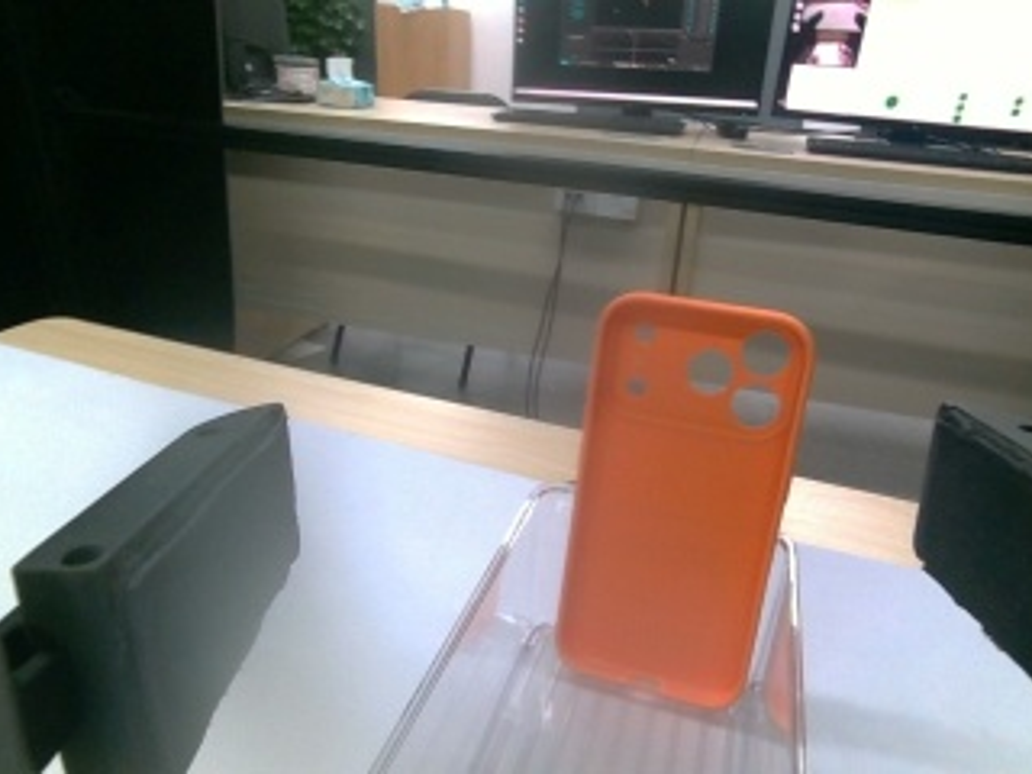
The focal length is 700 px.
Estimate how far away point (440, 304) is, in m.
1.586
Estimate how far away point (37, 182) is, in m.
1.279
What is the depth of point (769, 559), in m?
0.255
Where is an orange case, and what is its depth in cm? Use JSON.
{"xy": [698, 388], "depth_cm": 25.0}
